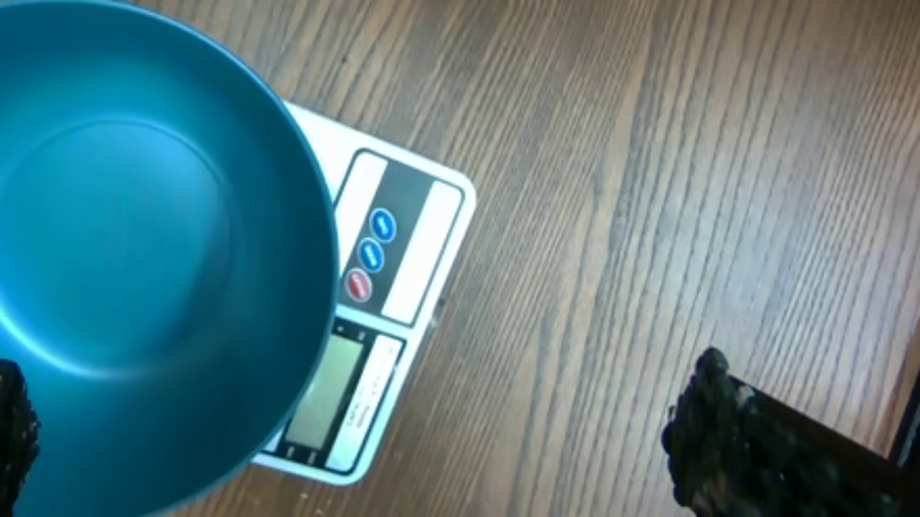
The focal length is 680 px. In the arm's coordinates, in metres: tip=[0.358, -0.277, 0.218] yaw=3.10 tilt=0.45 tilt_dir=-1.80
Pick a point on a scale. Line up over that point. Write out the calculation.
Scale: pixel (401, 199)
Going straight down, the gripper lands at: (327, 260)
Offset right in the image ~ 0.036 m
Offset up in the image ~ 0.014 m
Image right, in the arm's axes = (cos(yaw), sin(yaw)) = (cos(3.10), sin(3.10)) = (-0.999, 0.042)
Image up, in the arm's axes = (-sin(yaw), cos(yaw)) = (-0.042, -0.999)
Move = offset right * image right + offset up * image up = 0.036 * (-0.999, 0.042) + 0.014 * (-0.042, -0.999) = (-0.037, -0.012) m
Target = tip + move = (0.358, -0.277) + (-0.037, -0.012) = (0.321, -0.289) m
Length of the move = sqrt((-0.037)**2 + (-0.012)**2) = 0.039 m
Lined up already (within 0.02 m)? 0.039 >= 0.02, so no
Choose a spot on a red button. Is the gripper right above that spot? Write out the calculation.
Red button: pixel (355, 282)
Going straight down, the gripper lands at: (327, 260)
Offset right in the image ~ 0.016 m
Offset up in the image ~ -0.023 m
Image right, in the arm's axes = (cos(yaw), sin(yaw)) = (cos(3.10), sin(3.10)) = (-0.999, 0.042)
Image up, in the arm's axes = (-sin(yaw), cos(yaw)) = (-0.042, -0.999)
Move = offset right * image right + offset up * image up = 0.016 * (-0.999, 0.042) + (-0.023) * (-0.042, -0.999) = (-0.015, 0.024) m
Target = tip + move = (0.358, -0.277) + (-0.015, 0.024) = (0.343, -0.253) m
Length of the move = sqrt((-0.015)**2 + 0.024**2) = 0.028 m
Lined up (within 0.02 m)? 0.028 >= 0.02, so no
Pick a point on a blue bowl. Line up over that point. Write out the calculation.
Blue bowl: pixel (55, 209)
Going straight down, the gripper lands at: (327, 260)
Offset right in the image ~ -0.105 m
Offset up in the image ~ 0.011 m
Image right, in the arm's axes = (cos(yaw), sin(yaw)) = (cos(3.10), sin(3.10)) = (-0.999, 0.042)
Image up, in the arm's axes = (-sin(yaw), cos(yaw)) = (-0.042, -0.999)
Move = offset right * image right + offset up * image up = -0.105 * (-0.999, 0.042) + 0.011 * (-0.042, -0.999) = (0.104, -0.015) m
Target = tip + move = (0.358, -0.277) + (0.104, -0.015) = (0.462, -0.292) m
Length of the move = sqrt(0.104**2 + (-0.015)**2) = 0.105 m
Lined up already (within 0.02 m)? 0.105 >= 0.02, so no
